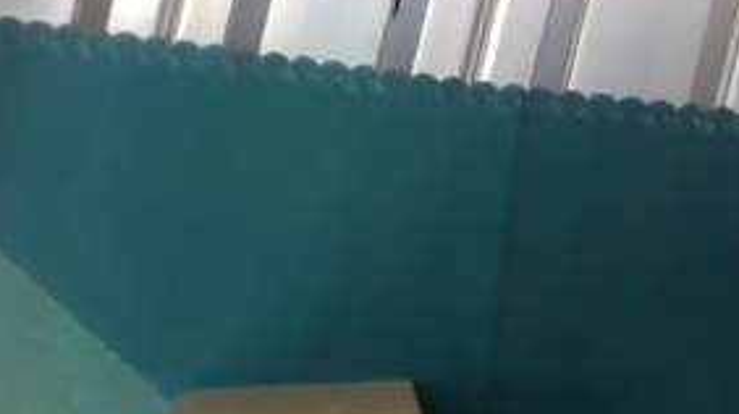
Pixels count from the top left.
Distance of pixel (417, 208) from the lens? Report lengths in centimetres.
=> The camera is 30.3 centimetres from pixel (417, 208).
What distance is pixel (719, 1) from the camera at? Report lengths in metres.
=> About 0.306 metres from the camera.
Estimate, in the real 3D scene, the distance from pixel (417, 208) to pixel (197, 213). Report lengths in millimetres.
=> Roughly 56 millimetres.
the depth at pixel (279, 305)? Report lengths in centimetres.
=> Pixel (279, 305) sits about 30.2 centimetres away.
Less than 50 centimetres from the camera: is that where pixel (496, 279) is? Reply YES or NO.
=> YES.
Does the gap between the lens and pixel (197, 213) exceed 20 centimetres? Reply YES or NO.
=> YES.
